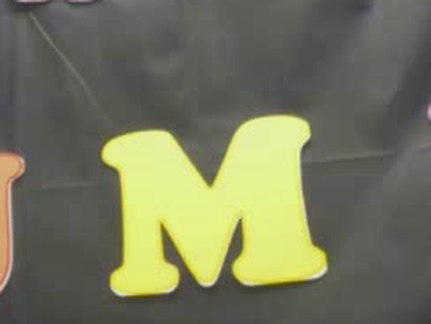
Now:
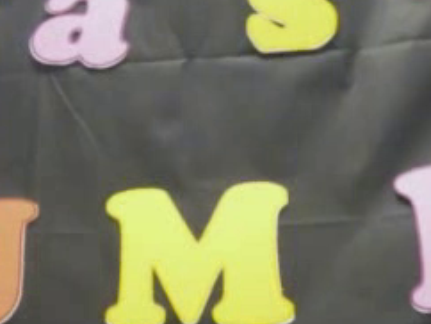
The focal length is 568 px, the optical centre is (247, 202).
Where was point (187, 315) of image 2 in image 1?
[204, 274]
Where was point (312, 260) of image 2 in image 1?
[342, 202]
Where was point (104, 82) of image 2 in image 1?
[90, 17]
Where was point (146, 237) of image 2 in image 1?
[151, 186]
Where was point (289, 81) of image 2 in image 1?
[301, 2]
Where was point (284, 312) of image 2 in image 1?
[314, 263]
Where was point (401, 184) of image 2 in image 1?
out of view
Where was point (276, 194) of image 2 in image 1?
[296, 129]
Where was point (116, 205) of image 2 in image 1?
[113, 152]
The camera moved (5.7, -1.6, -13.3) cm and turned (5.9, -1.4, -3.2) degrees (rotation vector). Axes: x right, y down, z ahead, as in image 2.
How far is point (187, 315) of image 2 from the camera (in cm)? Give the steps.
Same point in image 1: (204, 274)
Lens distortion: too large to triangulate
Depth by eye ≈ 105.1 cm
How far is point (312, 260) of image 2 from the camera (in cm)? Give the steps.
Same point in image 1: (342, 202)
Lens distortion: too large to triangulate
Depth by eye ≈ 104.6 cm
